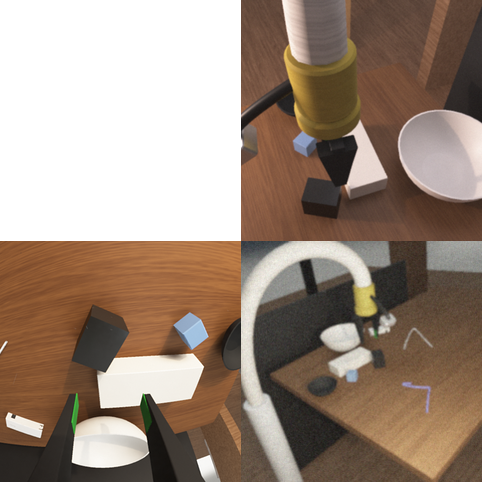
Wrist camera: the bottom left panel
| tool-frame move to the cube at (191,330) | right: 11 centimetres, then up: 5 centimetres, then forward: 7 centimetres |
| finger alignment to the bowl at (240,342) | right: 26 centimetres, then up: 3 centimetres |
| the bowl at (240,342) forward separation from the jaw tips along the tool axis | 10 centimetres |
| fingertip plane to the box at (148,379) | 6 centimetres |
| the box at (148,379) horizontal offset from tool tip | right: 6 centimetres |
